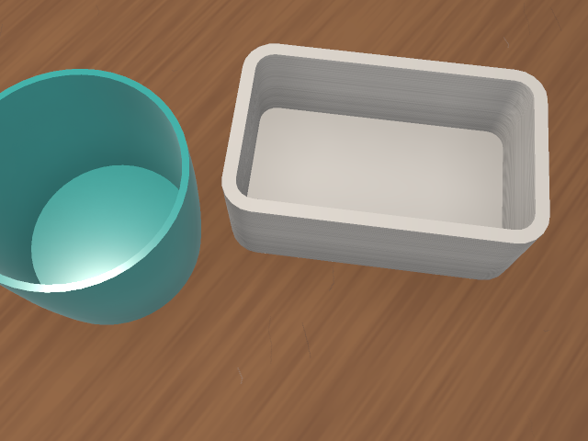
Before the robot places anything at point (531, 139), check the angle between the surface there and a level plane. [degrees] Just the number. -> 88
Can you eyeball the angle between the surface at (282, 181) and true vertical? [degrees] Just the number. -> 90
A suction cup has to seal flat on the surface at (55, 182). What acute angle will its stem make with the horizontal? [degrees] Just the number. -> 7
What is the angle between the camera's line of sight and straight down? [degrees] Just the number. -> 22
